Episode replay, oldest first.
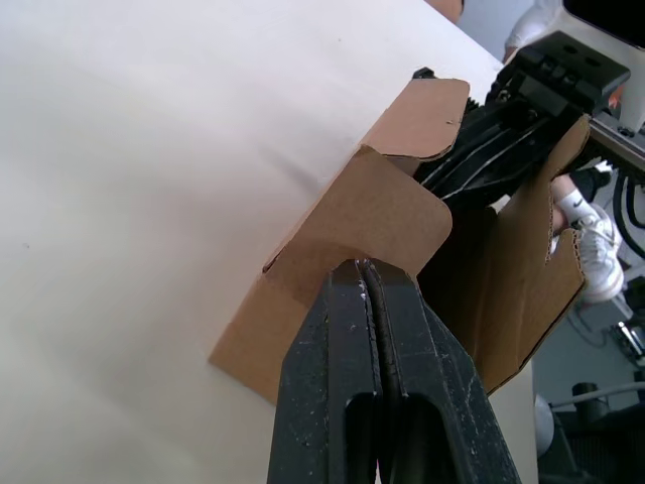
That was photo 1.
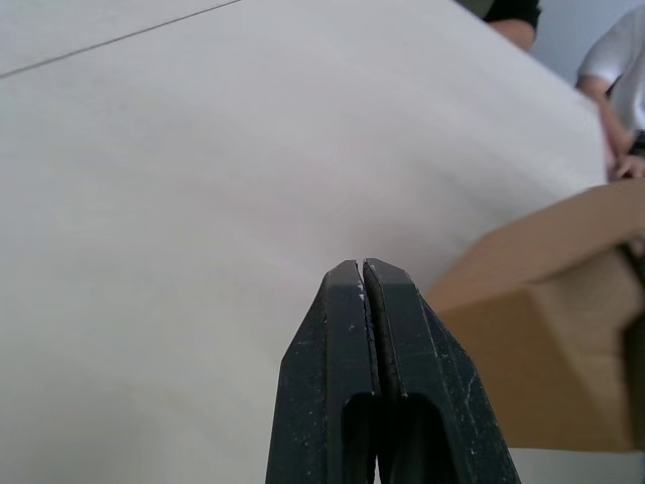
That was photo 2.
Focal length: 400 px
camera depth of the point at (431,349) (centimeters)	6
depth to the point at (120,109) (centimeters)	21
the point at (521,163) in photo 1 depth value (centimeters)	14
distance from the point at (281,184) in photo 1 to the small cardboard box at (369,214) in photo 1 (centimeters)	12
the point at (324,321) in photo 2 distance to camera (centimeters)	7
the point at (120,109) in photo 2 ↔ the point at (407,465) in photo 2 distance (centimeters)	22
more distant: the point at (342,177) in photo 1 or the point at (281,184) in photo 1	point at (281,184) in photo 1
